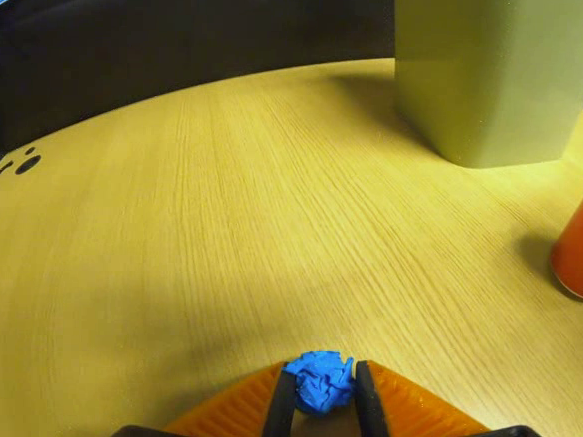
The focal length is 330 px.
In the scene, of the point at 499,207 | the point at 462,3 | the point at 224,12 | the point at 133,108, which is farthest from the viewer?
the point at 133,108

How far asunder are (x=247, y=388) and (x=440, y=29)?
307 millimetres

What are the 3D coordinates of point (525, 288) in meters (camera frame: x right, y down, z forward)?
(0.151, 0.052, 0.163)

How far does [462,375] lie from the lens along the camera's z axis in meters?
0.133

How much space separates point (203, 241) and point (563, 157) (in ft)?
1.281

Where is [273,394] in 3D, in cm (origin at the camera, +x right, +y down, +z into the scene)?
(-0.9, 7.9, 10.9)

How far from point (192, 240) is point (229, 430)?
171 mm

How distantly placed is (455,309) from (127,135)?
17.40 inches

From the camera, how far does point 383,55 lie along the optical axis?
50.6 cm

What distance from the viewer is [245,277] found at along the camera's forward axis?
20.1 cm

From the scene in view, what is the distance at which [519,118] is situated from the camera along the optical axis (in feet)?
0.703

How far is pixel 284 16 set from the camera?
43.4 cm

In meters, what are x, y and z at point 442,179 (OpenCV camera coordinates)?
(0.130, -0.039, 0.253)

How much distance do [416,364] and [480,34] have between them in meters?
0.252

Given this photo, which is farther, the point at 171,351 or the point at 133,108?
the point at 133,108

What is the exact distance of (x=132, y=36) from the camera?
37.5 centimetres

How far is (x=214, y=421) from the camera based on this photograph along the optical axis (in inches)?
3.39

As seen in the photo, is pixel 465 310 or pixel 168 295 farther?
pixel 168 295

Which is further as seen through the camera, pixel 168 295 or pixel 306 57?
pixel 306 57

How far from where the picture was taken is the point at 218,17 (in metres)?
0.397

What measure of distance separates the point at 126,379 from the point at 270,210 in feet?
0.567

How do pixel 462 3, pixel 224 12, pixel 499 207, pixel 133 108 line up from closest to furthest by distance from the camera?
pixel 462 3 < pixel 499 207 < pixel 224 12 < pixel 133 108

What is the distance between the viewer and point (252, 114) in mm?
385
